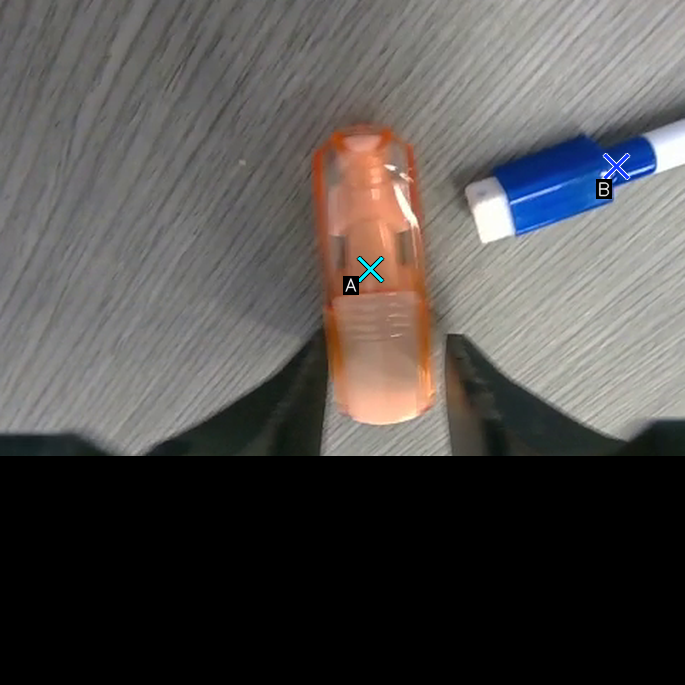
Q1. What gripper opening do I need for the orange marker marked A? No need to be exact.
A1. ~2 cm

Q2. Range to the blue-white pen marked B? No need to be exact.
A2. ~12 cm

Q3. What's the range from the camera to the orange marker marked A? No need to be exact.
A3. ~12 cm

